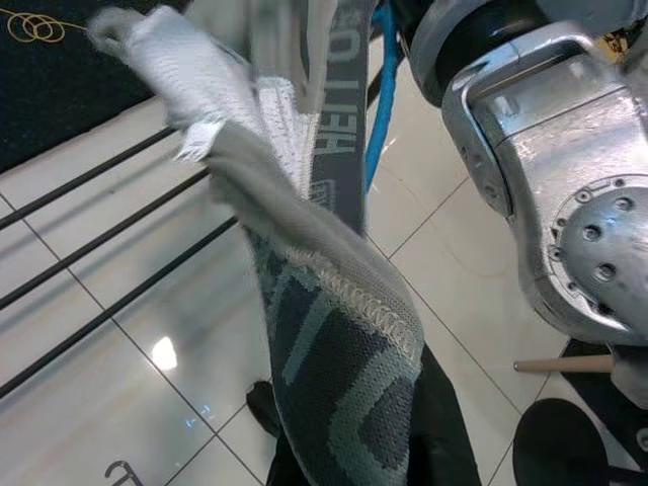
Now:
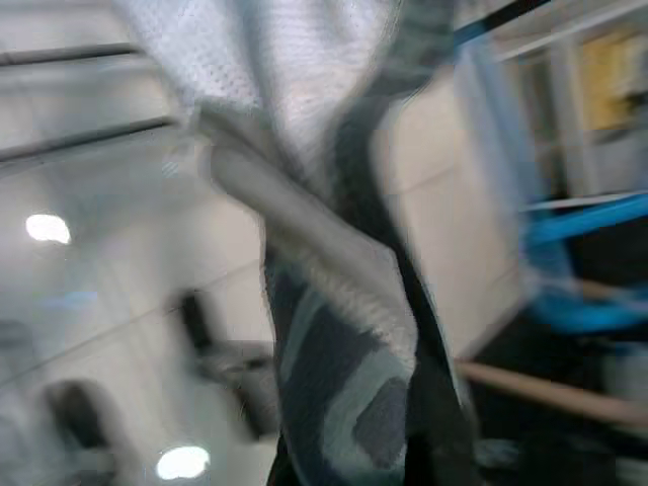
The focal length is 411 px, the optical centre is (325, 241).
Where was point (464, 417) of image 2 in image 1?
on the gripper
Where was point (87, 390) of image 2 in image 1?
out of view
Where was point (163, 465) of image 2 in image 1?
out of view
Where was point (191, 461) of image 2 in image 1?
out of view
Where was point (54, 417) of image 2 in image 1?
out of view
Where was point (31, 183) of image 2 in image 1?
[91, 345]
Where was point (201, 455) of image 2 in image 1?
out of view
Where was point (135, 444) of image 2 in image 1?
out of view
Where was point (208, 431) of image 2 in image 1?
out of view
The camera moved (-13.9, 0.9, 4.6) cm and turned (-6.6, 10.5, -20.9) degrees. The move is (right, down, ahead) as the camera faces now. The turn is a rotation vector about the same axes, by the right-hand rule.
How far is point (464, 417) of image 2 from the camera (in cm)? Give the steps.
Match in image 1: it moves with the camera, so can't triangulate
Depth by eye ≈ 7.3 cm
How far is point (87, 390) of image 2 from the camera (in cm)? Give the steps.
Match in image 1: out of view, so can't triangulate
Depth by eye ≈ 65.6 cm
